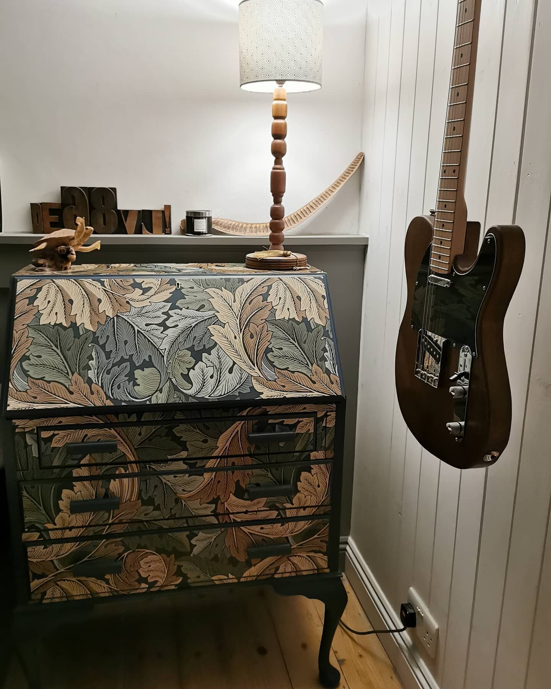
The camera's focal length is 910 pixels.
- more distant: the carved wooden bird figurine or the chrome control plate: The carved wooden bird figurine.
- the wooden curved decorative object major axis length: 0.4 m.
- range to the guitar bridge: 1.6 m.
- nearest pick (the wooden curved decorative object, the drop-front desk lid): The drop-front desk lid.
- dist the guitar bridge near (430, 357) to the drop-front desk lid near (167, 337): 0.5 m.
